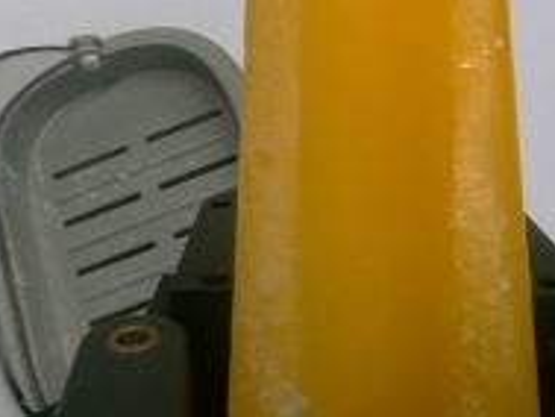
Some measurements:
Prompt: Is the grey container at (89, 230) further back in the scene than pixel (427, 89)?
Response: yep

